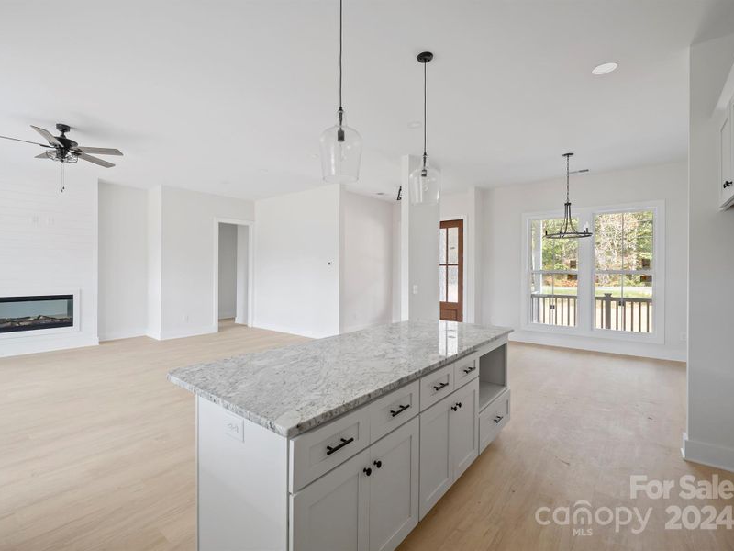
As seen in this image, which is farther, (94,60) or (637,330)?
(637,330)

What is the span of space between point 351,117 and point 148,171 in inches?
146

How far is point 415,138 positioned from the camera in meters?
4.05

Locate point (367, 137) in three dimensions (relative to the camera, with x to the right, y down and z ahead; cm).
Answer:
(-1, -154, 401)

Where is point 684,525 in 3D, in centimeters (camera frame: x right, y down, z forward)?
(165, 130, 195)

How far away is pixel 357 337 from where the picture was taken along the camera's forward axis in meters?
2.42

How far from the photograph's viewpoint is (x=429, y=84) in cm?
290

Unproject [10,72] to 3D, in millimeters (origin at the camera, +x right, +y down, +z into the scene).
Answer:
(-2697, -1534, 2583)

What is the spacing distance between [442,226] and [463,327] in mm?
4710

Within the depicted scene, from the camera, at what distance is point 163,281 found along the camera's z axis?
629 cm

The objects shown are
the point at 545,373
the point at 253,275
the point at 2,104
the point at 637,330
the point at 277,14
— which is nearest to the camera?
the point at 277,14

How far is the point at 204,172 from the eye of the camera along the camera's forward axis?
546cm

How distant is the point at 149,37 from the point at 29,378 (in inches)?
163

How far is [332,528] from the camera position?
124 centimetres

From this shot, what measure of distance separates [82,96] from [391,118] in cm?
275

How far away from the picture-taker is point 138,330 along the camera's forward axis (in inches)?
257

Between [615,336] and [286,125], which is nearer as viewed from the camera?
[286,125]

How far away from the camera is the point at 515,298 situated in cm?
648

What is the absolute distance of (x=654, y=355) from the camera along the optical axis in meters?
5.37

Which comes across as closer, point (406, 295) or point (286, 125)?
point (286, 125)

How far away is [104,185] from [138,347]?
9.47 feet

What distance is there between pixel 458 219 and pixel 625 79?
4.18 meters

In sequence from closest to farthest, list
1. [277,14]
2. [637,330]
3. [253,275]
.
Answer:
[277,14] → [637,330] → [253,275]
